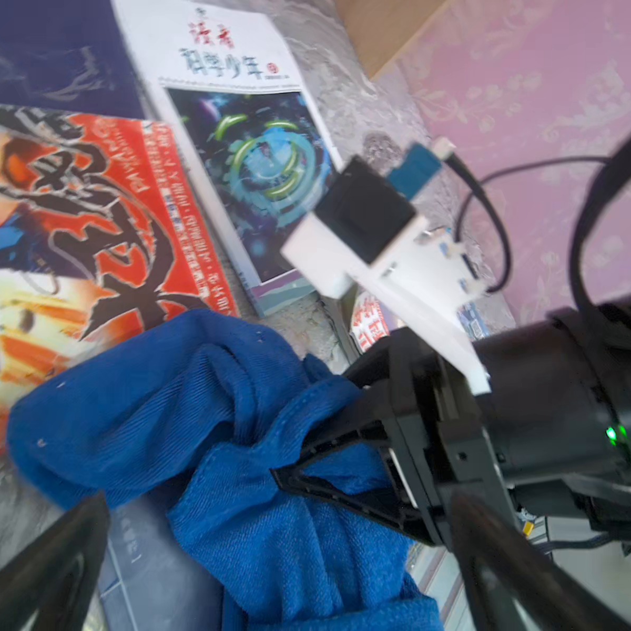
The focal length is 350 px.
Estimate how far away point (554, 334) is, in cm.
13.8
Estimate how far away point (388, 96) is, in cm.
53.9
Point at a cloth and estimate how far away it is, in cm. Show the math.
Position in the image: (204, 395)
Edges: (83, 363), (406, 573)
Apparent size = sqrt((406 - 83)^2 + (573 - 363)^2) = 385 px
Physical size ≈ 17.8 cm
Distance from the camera = focal length * physical size / apparent size = 350 * 17.8 / 385 = 16.2 cm
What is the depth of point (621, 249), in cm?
52.1
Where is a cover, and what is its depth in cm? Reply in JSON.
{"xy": [39, 53], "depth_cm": 20.5}
